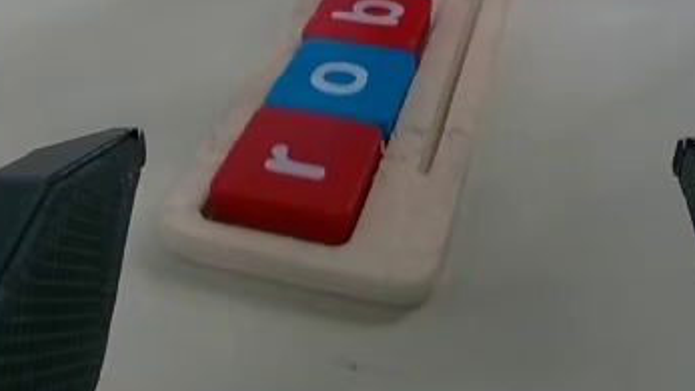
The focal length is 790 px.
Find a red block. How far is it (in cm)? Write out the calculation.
Location: (297, 177)
Opposite edges: (226, 159), (367, 188)
Apparent span = √((367 − 226)² + (188 − 159)²) = 144 px
Actual span ≈ 3.3 cm
Distance from the camera = focal length × actual span ÷ apparent span = 790 × 3.3 ÷ 144 = 18.1 cm
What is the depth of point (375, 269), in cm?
16.5
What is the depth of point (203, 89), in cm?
23.7
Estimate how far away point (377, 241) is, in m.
0.171
